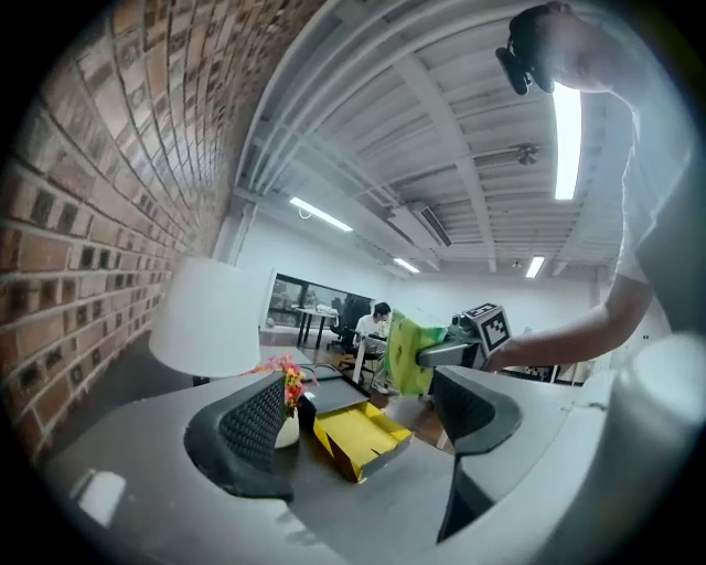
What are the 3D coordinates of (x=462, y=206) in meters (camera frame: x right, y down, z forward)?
(1.676, -1.194, 2.195)

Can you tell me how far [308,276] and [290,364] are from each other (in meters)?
3.564

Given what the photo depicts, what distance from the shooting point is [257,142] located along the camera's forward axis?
1.398 m

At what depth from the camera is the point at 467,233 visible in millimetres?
2784

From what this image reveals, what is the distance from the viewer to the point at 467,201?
6.732 ft

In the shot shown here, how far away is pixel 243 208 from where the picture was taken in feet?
8.126

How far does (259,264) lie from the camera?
10.197 ft

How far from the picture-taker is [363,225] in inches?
130.92

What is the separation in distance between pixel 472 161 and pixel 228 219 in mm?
3854

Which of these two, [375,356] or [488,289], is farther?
[488,289]

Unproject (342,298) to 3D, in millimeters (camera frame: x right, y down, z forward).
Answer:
(-329, 400, 4401)

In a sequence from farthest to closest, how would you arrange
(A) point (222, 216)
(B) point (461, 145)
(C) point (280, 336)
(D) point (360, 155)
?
(C) point (280, 336) → (A) point (222, 216) → (D) point (360, 155) → (B) point (461, 145)

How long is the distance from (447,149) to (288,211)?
269.9cm

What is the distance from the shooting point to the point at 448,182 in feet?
6.116

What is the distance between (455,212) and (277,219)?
340.1 cm

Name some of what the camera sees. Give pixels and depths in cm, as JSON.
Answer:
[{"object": "green pack", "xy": [410, 354], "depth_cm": 23.5}, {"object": "yellow box", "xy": [359, 436], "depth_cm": 34.1}]

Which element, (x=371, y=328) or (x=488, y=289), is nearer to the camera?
(x=371, y=328)

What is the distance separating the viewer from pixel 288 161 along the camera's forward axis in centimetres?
163.2
